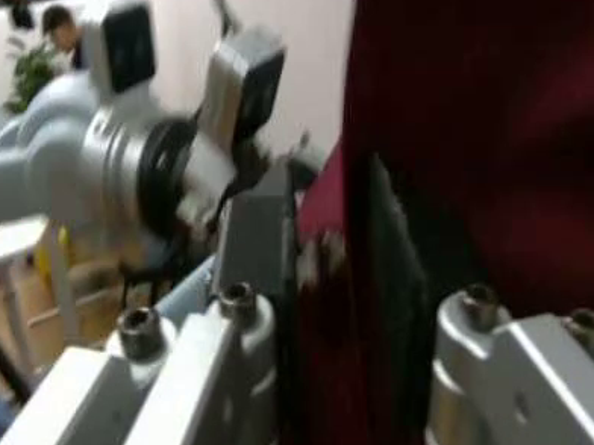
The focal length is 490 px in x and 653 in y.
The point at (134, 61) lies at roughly 35 cm from the camera.
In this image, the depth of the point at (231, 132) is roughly 31 cm.
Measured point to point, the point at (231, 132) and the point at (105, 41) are 10 cm apart.
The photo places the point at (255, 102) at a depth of 31 cm.
